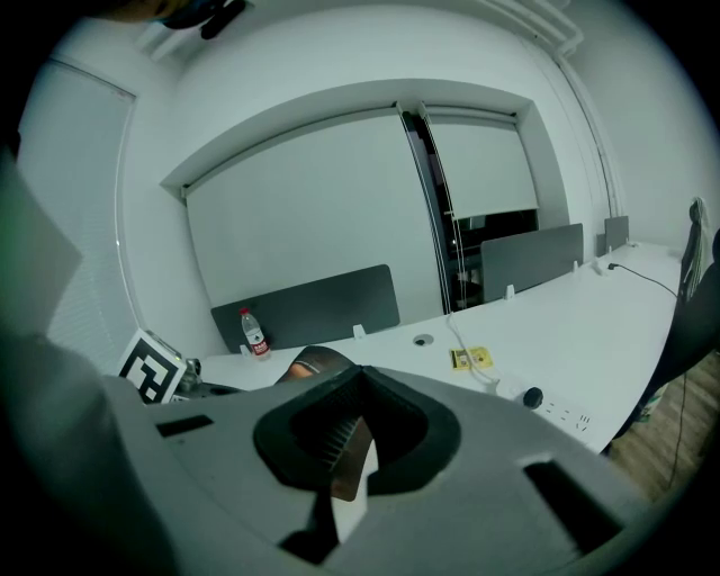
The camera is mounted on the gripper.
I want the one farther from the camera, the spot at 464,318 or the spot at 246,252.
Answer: As for the spot at 464,318 and the spot at 246,252, the farther away is the spot at 246,252.
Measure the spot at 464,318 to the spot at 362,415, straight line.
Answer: The real-world distance between the spot at 464,318 and the spot at 362,415 is approximately 577 millimeters.
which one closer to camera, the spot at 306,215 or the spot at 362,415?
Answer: From the camera's viewpoint, the closer of the spot at 306,215 and the spot at 362,415 is the spot at 362,415.
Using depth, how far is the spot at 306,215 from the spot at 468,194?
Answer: distance from the spot at 306,215 to the spot at 468,194 is roughly 809 millimeters
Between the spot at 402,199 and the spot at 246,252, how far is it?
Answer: The direct distance between the spot at 246,252 and the spot at 402,199 works out to 777 millimeters.
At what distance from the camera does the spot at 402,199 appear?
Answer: The distance between the lens and the spot at 402,199 is 692 millimeters.
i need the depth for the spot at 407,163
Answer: The spot at 407,163 has a depth from the camera of 659 millimeters.
